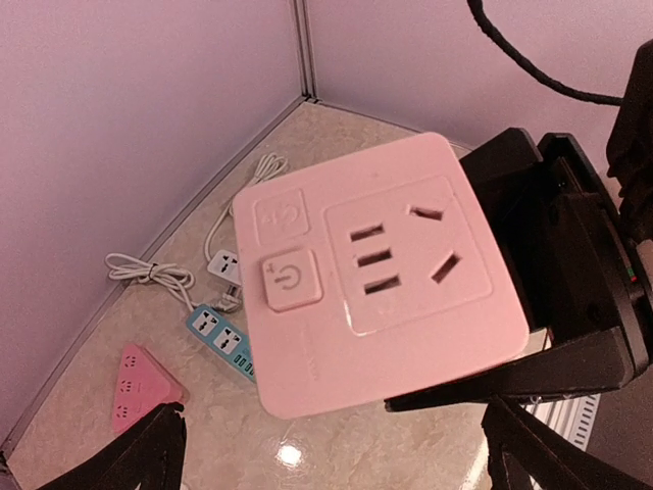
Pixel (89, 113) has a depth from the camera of 451 millimetres.
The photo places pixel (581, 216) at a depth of 101 millimetres.
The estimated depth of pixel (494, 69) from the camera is 650 millimetres.
